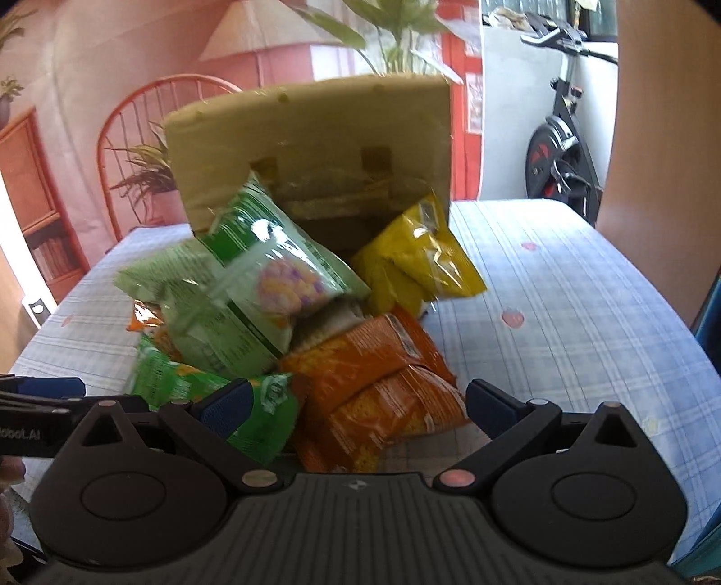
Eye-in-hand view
the spot at pixel <603, 324> camera range - 28.7cm
the spot at pixel <390, 422> ↔ the spot at pixel <175, 50> distance - 72.7cm
the spot at pixel <390, 422> range from camera - 17.7cm
the spot at pixel <331, 50> camera distance - 53.4cm
the spot at pixel <175, 50> camera range - 45.2cm
range to the spot at pixel <191, 253> - 21.5cm
larger camera distance the spot at pixel <324, 303> or the spot at pixel <378, 67> - the spot at pixel <378, 67>
